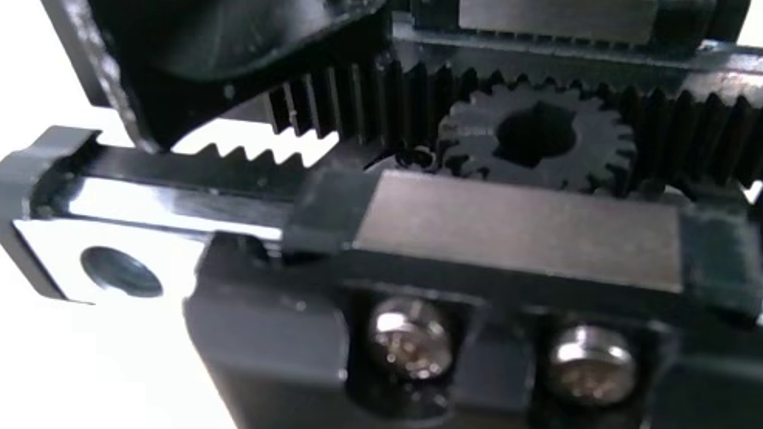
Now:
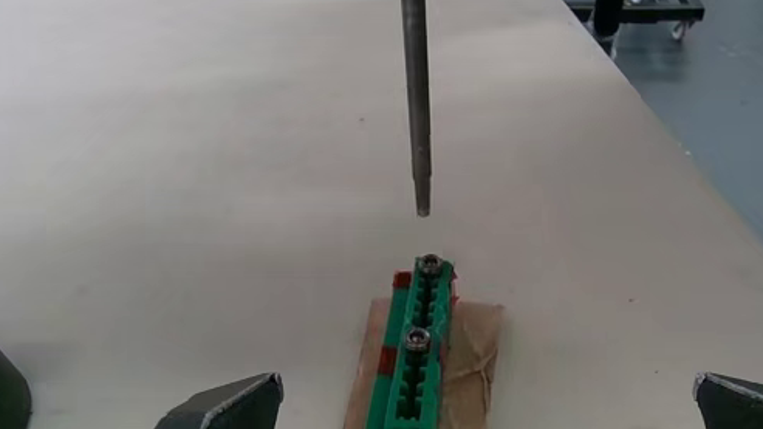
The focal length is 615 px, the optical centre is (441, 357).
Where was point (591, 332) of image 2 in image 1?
out of view
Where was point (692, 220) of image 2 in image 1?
out of view
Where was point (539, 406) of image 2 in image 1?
out of view
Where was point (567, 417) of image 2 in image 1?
out of view
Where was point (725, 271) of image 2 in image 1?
out of view
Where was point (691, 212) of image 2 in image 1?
out of view
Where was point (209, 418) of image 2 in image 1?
on the gripper
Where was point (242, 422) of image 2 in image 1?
on the gripper
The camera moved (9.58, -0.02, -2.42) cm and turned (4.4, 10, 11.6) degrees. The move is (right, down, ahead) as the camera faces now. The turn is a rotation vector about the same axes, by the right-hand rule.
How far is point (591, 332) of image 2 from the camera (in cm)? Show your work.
Match in image 1: out of view, so can't triangulate
Depth by eye ≈ 13.4 cm
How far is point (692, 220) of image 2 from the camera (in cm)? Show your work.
Match in image 1: out of view, so can't triangulate
Depth by eye ≈ 16.2 cm
